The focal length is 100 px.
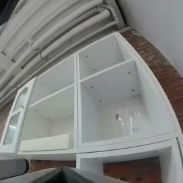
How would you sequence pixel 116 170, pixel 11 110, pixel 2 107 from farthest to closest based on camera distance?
pixel 2 107, pixel 11 110, pixel 116 170

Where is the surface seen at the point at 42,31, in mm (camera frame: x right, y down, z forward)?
(-677, -966, 1402)

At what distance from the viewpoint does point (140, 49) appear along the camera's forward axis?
0.945 metres

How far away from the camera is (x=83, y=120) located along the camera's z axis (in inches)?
14.62

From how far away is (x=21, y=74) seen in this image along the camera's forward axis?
1424 millimetres

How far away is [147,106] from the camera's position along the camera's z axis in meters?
0.469

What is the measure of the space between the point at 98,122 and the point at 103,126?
0.048 m

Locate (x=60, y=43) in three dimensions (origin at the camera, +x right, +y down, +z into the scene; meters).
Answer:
(-0.349, -0.604, 1.225)

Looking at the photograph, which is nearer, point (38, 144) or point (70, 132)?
point (38, 144)

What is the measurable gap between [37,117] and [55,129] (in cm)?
16.6

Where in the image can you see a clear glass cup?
[128, 122]

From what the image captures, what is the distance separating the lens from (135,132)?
0.483 meters

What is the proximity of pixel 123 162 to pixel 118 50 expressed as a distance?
2.237ft

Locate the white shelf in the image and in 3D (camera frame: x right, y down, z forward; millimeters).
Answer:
(77, 107), at (-54, 65, 406)

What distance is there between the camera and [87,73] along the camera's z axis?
70.4 centimetres

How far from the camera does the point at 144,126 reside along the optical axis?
18.92 inches

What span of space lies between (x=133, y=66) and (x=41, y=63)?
135.7cm

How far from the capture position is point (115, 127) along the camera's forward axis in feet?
1.764

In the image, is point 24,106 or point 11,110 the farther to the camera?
point 11,110
